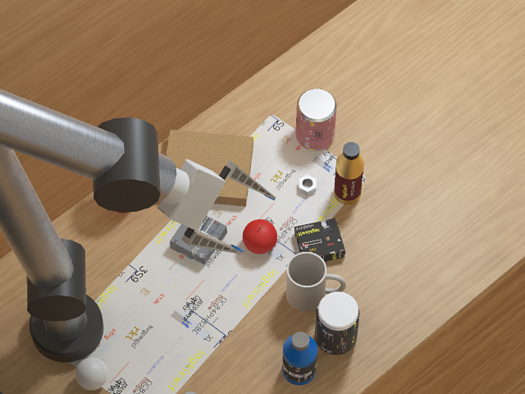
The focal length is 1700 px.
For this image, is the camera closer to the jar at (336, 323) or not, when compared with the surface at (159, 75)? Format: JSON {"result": true}
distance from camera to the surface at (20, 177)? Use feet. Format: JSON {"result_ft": 8}
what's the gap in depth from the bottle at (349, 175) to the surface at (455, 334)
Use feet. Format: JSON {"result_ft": 2}
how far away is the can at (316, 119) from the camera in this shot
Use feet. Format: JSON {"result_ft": 10}
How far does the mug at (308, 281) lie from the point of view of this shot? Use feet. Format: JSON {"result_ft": 10}
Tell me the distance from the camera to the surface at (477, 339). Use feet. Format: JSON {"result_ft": 12}
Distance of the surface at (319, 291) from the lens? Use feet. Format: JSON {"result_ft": 10}
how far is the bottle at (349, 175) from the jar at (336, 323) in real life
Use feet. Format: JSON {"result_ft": 1}
